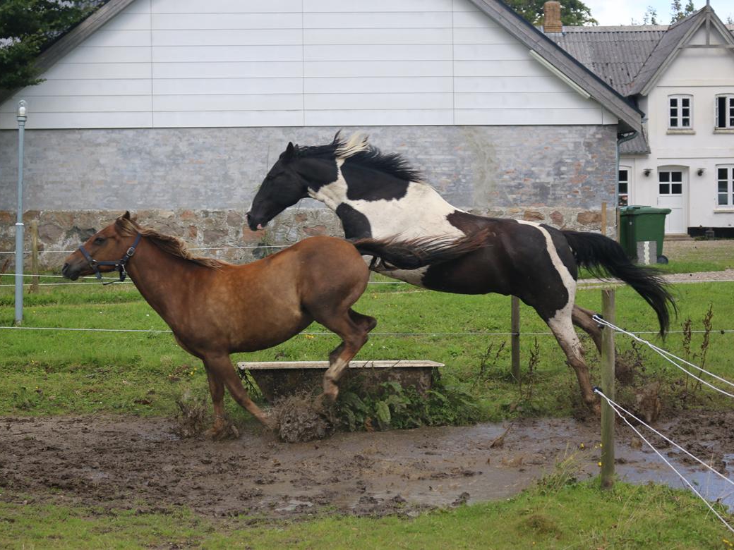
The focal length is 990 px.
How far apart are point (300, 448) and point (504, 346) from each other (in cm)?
389

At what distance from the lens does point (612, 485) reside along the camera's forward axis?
248 inches

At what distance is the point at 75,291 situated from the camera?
15921 millimetres

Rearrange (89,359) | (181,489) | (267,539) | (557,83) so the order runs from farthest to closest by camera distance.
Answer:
(557,83), (89,359), (181,489), (267,539)

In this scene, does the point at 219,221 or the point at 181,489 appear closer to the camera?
the point at 181,489

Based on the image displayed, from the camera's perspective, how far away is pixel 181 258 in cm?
843

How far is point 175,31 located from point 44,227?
4531mm

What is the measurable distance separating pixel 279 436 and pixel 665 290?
3.98 metres

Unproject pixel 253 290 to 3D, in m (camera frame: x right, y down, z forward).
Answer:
(-0.95, 0.13, 8.23)

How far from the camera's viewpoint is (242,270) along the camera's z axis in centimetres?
841

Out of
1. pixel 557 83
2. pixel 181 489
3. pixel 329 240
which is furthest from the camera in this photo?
pixel 557 83

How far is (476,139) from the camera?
19.1 meters

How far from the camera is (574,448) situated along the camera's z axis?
7788 millimetres

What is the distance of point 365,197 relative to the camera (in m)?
9.02

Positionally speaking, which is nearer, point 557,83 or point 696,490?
point 696,490

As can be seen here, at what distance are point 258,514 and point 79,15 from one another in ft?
56.4

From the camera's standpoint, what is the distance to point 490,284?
8.88 m

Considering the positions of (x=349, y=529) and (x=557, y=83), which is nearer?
(x=349, y=529)

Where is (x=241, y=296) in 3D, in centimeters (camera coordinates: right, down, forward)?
(-105, 18, 823)

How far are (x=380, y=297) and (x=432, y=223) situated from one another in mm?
5899

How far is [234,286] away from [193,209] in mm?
11141

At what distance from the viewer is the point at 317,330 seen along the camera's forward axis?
1277 cm

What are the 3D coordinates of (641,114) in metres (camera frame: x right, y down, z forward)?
(5.30, -3.10, 19.11)
